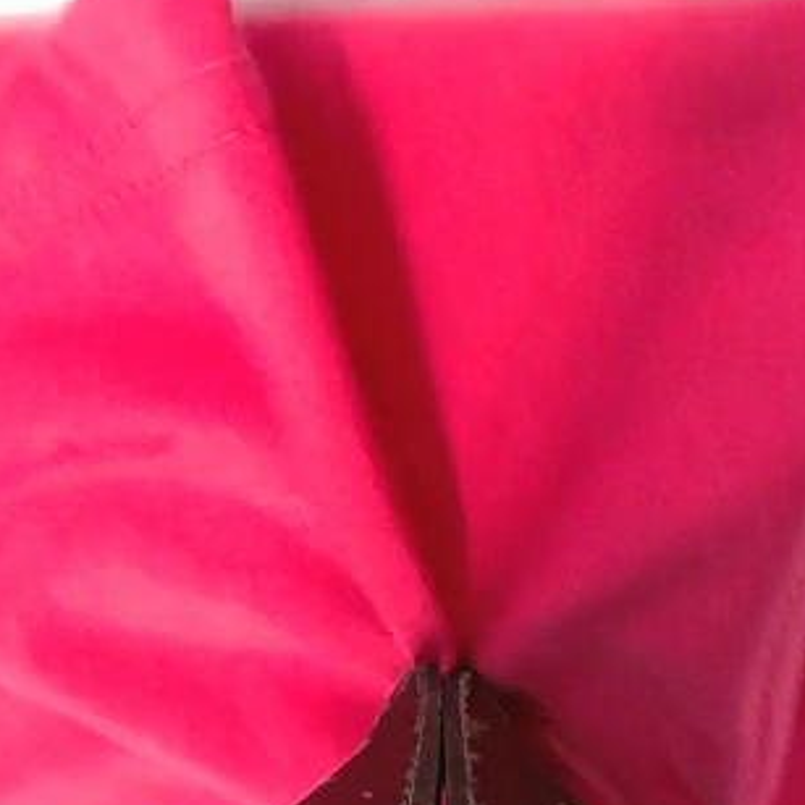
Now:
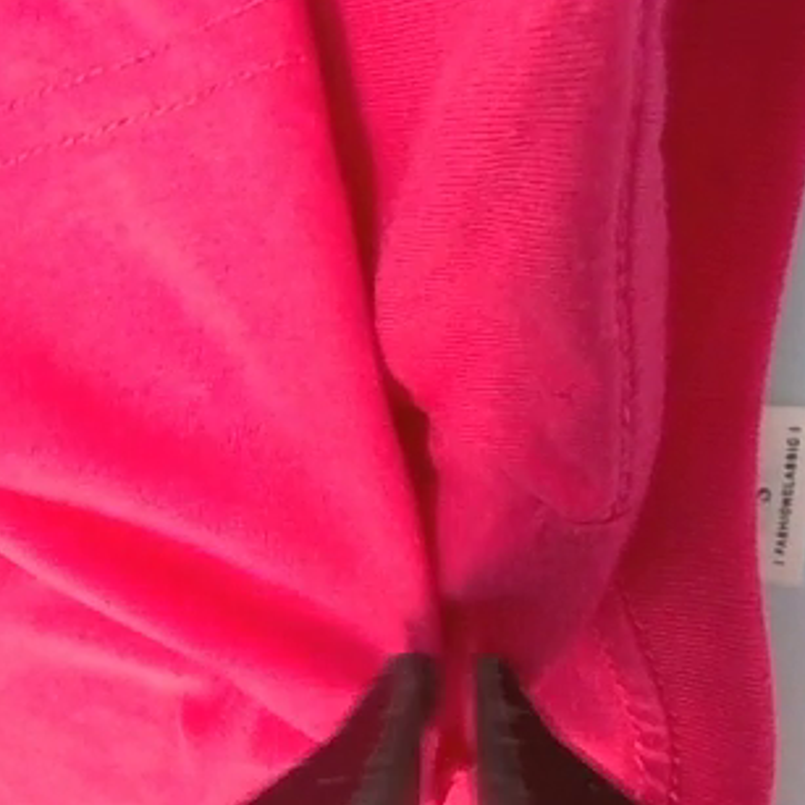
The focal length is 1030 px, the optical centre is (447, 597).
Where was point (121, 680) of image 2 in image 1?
out of view
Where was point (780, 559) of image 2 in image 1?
out of view
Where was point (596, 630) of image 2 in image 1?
out of view
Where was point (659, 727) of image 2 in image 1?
out of view
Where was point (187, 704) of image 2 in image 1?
out of view
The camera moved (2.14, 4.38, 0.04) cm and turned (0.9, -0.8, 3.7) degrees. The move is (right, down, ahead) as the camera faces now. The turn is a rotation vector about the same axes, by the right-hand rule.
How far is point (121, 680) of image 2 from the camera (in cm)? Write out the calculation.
Match in image 1: out of view, so can't triangulate
Estimated depth ≈ 19.6 cm
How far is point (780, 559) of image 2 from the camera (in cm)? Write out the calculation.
Match in image 1: out of view, so can't triangulate
Estimated depth ≈ 14.0 cm
